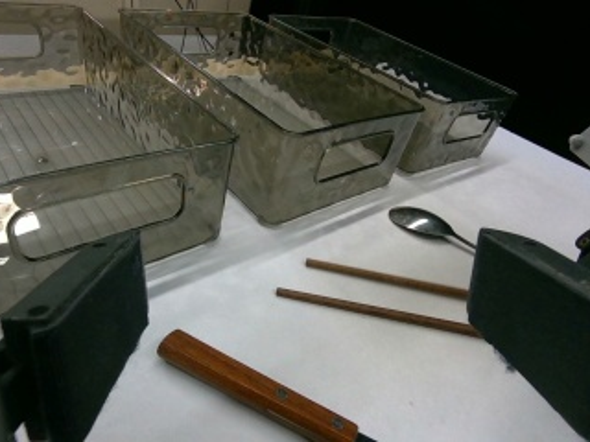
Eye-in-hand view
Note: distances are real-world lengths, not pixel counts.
Tell me how far it is between point (192, 319) and point (327, 297).
81 mm

In this image, which is closer: point (192, 319) or point (347, 59)?
point (192, 319)

Tell me the distance between the camera and point (235, 61).
499 mm

Not the pixel distance, the real one: how far is point (413, 218) from point (395, 302)?
101 mm

Which of point (395, 302) or point (163, 356) is the shorter distance from the camera?
point (163, 356)

Can you tell how far point (327, 297) is from the camera?
245 mm

How far does point (413, 218) lie from the point of view of this shot?
337 mm

